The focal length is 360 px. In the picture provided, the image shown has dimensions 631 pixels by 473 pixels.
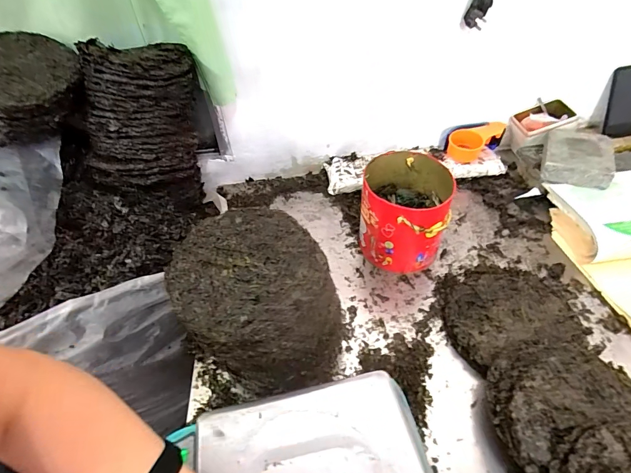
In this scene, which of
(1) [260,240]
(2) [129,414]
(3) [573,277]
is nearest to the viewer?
(2) [129,414]

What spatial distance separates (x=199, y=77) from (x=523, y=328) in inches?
30.21

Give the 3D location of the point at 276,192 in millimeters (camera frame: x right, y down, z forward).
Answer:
(-105, -117, 944)

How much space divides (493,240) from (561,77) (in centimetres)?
46.3

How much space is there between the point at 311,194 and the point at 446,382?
1.687 ft

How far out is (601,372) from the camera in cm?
55.4

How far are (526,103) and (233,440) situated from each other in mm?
991

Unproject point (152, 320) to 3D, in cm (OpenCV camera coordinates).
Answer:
(-27.7, 14.1, 61.3)

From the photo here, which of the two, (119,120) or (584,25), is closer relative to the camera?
(119,120)

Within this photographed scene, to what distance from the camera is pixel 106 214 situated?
2.109 ft

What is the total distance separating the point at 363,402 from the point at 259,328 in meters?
0.147

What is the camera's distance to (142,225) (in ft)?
2.170

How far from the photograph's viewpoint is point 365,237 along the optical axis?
76.0 cm

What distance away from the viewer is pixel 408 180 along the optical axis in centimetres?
78.2

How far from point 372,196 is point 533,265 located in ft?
1.199

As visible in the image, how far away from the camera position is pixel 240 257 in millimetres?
488

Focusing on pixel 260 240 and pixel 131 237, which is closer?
pixel 260 240

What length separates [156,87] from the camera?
62.4 cm

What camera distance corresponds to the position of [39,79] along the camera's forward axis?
606 mm

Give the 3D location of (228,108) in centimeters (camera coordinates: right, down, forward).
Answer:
(-19.7, -28.9, 78.9)

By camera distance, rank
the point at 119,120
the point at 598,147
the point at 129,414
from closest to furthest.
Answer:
the point at 129,414
the point at 119,120
the point at 598,147

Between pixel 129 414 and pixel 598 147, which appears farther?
pixel 598 147

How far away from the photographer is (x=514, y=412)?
51.3cm
